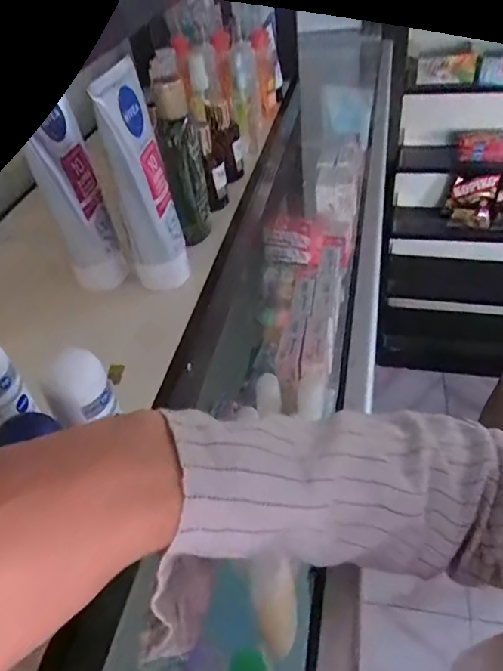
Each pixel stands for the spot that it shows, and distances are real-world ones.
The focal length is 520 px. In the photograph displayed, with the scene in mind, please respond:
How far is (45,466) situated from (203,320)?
0.289 m

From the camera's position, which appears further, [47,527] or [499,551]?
[499,551]

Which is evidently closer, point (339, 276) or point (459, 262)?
point (339, 276)

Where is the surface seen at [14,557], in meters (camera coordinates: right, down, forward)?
(-0.067, 0.063, 0.147)

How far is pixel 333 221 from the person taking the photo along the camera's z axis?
994 mm

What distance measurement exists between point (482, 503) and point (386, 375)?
1673 mm

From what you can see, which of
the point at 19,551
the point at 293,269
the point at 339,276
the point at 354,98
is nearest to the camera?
the point at 19,551

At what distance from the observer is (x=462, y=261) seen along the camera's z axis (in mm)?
1636

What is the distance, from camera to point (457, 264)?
1.653m

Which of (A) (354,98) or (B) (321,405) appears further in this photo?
(A) (354,98)

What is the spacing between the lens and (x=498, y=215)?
1.453 meters

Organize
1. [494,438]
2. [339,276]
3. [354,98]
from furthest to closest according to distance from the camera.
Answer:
[354,98] > [339,276] > [494,438]

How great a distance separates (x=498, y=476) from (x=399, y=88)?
1.388 metres

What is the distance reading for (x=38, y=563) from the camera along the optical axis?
0.149 meters

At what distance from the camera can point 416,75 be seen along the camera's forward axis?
1307mm

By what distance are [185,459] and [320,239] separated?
0.837 meters

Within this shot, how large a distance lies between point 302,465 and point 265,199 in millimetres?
802

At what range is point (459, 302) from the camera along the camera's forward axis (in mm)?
1790

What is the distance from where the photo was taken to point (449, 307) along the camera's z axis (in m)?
1.819

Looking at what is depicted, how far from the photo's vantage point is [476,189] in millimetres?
1435

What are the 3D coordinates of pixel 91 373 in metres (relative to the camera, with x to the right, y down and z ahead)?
(-0.091, 0.022, 0.294)

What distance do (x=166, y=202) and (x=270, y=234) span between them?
0.570 meters

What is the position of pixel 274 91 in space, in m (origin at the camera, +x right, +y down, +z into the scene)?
(0.034, -0.356, 0.751)
